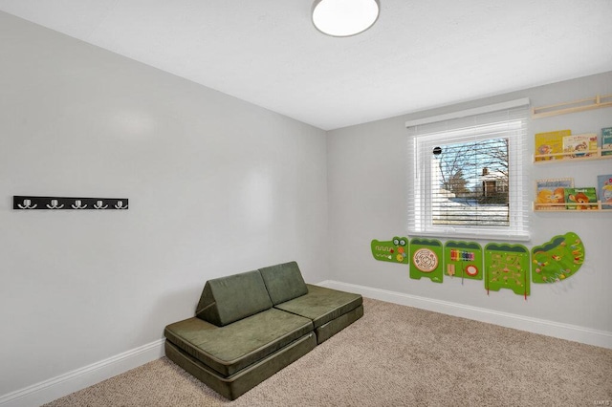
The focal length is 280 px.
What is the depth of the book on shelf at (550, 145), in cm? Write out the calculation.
Endpoints: (534, 134), (571, 134)
Physical size ≈ 34.2 cm
Size in the image = 571 - 534 = 37 px
Distance from the camera = focal length · physical size / size in the image = 280 · 34.2 / 37 = 258.8 cm
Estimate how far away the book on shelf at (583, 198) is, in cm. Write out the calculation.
Endpoints: (564, 198), (597, 198)
Physical size ≈ 28.6 cm
Size in the image = 597 - 564 = 33 px
Distance from the camera = focal length · physical size / size in the image = 280 · 28.6 / 33 = 242.7 cm
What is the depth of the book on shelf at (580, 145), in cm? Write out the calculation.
Endpoints: (562, 146), (597, 144)
Physical size ≈ 31.1 cm
Size in the image = √((597 - 562)² + (146 - 144)²) = 35 px
Distance from the camera = focal length · physical size / size in the image = 280 · 31.1 / 35 = 248.8 cm
